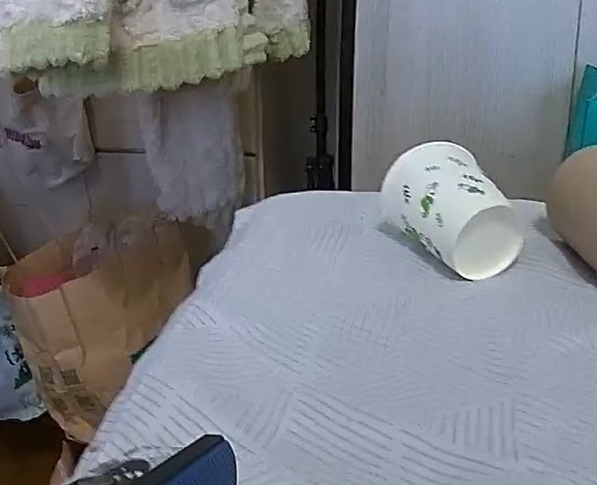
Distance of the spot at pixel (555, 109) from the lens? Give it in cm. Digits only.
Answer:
95.2
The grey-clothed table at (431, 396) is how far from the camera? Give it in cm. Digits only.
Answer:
28.2
